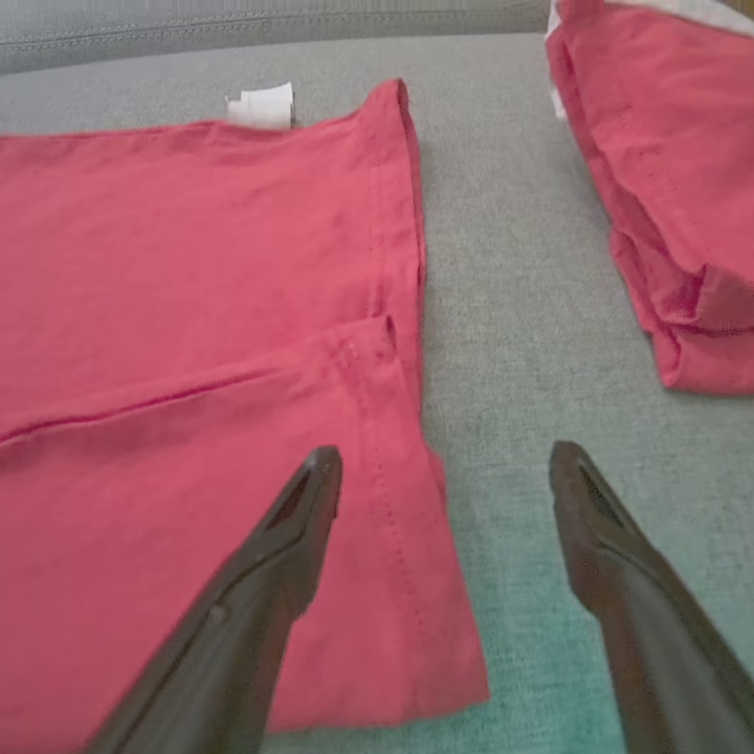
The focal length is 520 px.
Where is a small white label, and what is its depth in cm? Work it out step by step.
Pixel: (261, 108)
Opposite edges: (226, 105), (293, 105)
Apparent span = 293 − 226 = 67 px
True span ≈ 3.3 cm
Depth = focal length × true span / apparent span = 520 × 3.3 / 67 = 25.6 cm
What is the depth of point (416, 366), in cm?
15.1
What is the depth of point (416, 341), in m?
0.156
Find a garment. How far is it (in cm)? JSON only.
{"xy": [82, 263], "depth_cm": 17.9}
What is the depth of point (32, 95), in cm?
25.5
